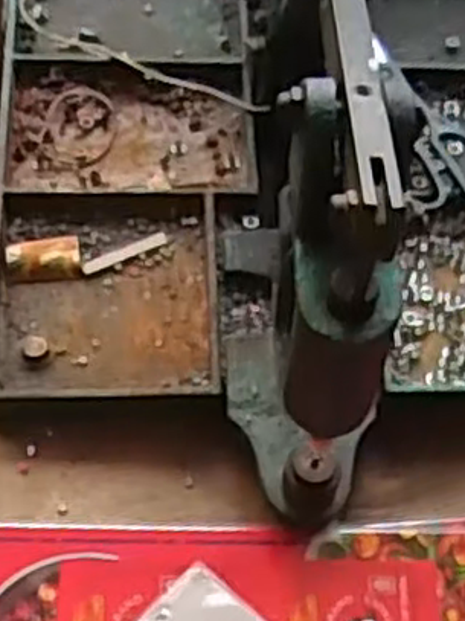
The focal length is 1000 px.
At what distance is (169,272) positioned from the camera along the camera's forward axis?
0.630 meters

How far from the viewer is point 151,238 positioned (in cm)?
64.3

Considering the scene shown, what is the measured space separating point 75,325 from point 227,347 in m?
0.094

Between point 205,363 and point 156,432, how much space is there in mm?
49

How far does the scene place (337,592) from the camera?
518mm

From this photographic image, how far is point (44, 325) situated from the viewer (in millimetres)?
608

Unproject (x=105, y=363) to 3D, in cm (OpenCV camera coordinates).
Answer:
(-7.3, 3.2, 59.6)

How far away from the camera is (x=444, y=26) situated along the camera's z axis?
0.776 m

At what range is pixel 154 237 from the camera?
64.3cm

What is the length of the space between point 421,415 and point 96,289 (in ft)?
0.688

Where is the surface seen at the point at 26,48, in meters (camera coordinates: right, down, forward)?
(-0.138, -0.175, 0.741)

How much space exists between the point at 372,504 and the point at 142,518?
0.132 m

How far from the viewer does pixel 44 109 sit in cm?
70.3

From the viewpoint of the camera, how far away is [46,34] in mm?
748

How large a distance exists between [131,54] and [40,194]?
0.473 ft

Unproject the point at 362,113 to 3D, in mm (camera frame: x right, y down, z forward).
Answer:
(46, -68, 368)

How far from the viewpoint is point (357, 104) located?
1.225ft

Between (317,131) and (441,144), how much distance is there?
31.8 cm
